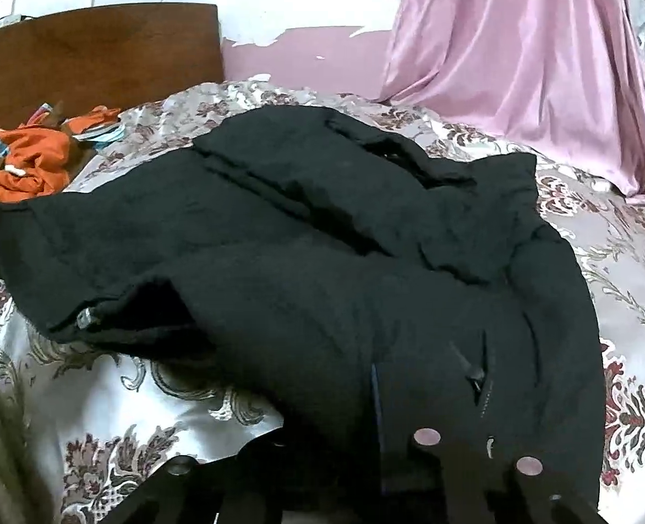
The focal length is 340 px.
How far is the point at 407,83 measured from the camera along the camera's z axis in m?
1.10

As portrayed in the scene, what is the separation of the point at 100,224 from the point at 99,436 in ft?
0.61

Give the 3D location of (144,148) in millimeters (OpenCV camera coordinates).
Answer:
(-400, -257, 655)

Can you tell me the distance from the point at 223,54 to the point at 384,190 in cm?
155.3

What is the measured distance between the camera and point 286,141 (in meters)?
0.45

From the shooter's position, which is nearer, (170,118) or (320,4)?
(170,118)

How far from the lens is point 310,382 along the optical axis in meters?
0.12

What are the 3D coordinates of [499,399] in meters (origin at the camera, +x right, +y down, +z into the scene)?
(0.100, 0.077, 0.161)

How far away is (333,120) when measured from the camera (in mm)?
547

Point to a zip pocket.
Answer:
(475, 371)

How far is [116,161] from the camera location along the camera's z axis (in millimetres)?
634

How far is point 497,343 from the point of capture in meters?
0.19

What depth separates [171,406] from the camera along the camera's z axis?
0.21 m

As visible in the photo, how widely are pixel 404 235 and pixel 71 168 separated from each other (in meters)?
0.78

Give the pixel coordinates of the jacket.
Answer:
(291,267)

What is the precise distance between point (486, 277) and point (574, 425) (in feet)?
0.51

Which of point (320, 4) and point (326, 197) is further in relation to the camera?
point (320, 4)

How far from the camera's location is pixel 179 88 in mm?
1223

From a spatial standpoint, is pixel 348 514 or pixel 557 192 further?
pixel 557 192
